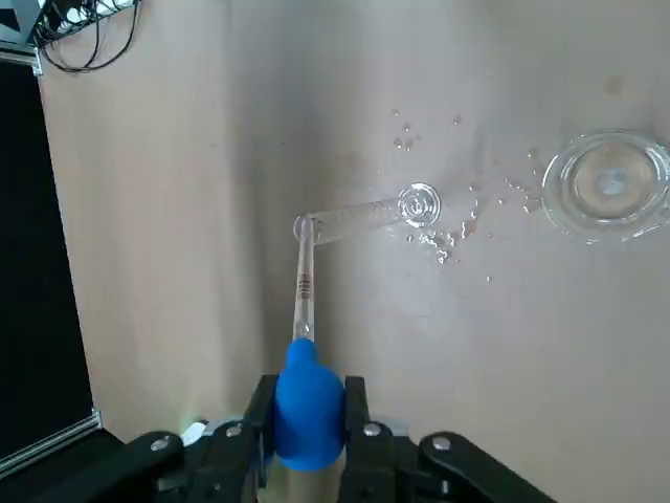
Seen from the camera, the cylinder located at 357,215 lies at a depth of sixteen inches.
In the left-right direction, the cylinder located at 357,215 is displaced from the claw by one inch to the right.
The distance from the fingertips to the blue bulb located at 308,401 is one inch.
